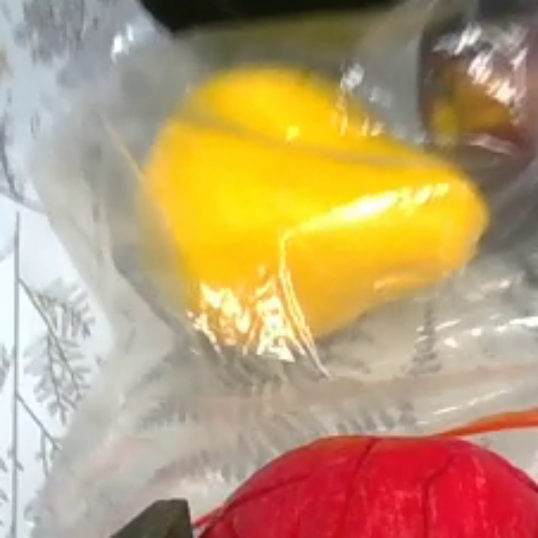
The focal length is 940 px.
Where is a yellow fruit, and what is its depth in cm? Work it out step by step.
Position in the image: (293, 220)
Opposite edges: (160, 136), (397, 296)
Span in the image = sqrt((397 - 160)^2 + (296 - 136)^2) = 286 px
True span: about 7.6 cm
Distance from the camera = focal length * true span / span in the image = 940 * 7.6 / 286 = 25.0 cm
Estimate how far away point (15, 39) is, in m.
0.333
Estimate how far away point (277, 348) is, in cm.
24.5
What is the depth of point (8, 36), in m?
0.333
